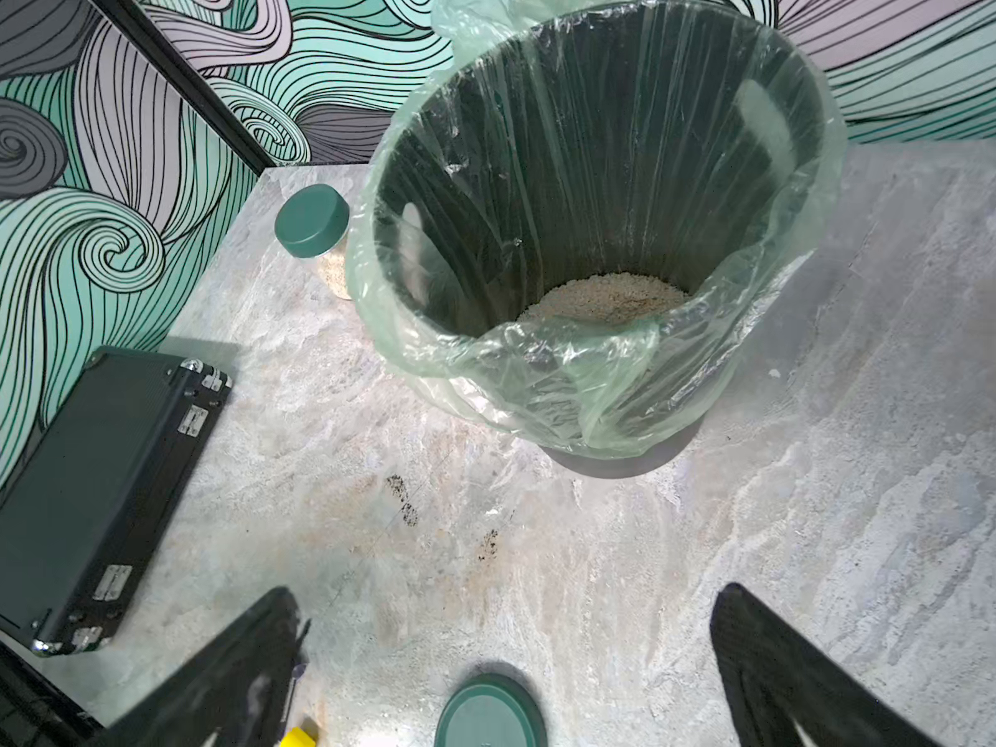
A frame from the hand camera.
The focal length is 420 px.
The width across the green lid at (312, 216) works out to 80 millimetres.
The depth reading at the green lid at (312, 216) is 456 millimetres.
